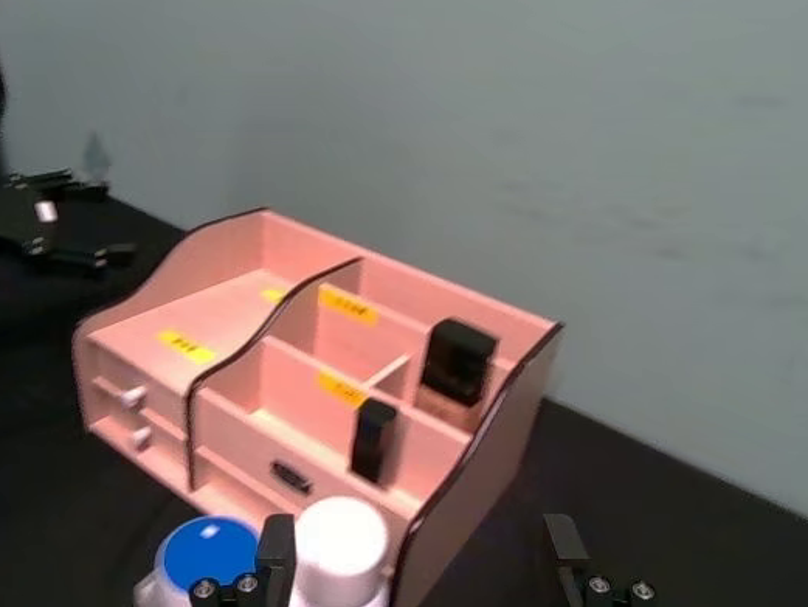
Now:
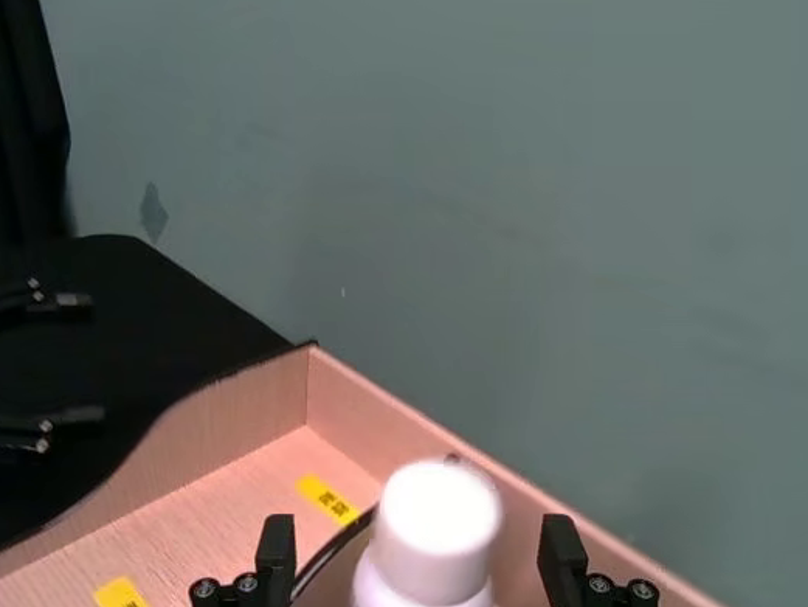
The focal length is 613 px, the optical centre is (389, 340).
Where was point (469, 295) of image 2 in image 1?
[362, 193]
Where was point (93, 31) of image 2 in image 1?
[34, 3]
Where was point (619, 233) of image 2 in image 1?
[452, 139]
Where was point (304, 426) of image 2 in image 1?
[260, 268]
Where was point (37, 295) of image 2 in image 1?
[70, 180]
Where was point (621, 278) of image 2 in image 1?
[455, 168]
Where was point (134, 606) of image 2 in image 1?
[180, 339]
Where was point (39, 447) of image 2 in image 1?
[98, 264]
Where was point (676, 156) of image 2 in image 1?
[479, 88]
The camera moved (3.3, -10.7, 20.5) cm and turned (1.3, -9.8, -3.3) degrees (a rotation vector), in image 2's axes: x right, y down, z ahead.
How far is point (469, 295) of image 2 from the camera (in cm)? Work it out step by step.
Same point in image 1: (362, 193)
Lens distortion: small
Without the rotation = (362, 193) rotated by (-1.3, 9.8, 3.3) degrees = (475, 208)
Shift in y = 208 - 295 = -87 px
Pixels from centre = 208 - 340 = -132 px
Depth = (focal length · move down - pixels from centre · move ahead) / shift = (613 · (-10.7) - (-132) · 20.5) / (-87) = (-6559.1 - (-2706)) / (-87) = -3853.1 / (-87) = 44.3 cm
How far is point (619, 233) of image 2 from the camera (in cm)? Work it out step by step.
Same point in image 1: (452, 139)
Lens distortion: small
Without the rotation = (452, 139) rotated by (-1.3, 9.8, 3.3) degrees = (572, 155)
Shift in y = 155 - 233 = -78 px
Pixels from centre = 155 - 340 = -185 px
Depth = (focal length · move down - pixels from centre · move ahead) / shift = (613 · (-10.7) - (-185) · 20.5) / (-78) = (-6559.1 - (-3792.5)) / (-78) = -2766.6 / (-78) = 35.5 cm
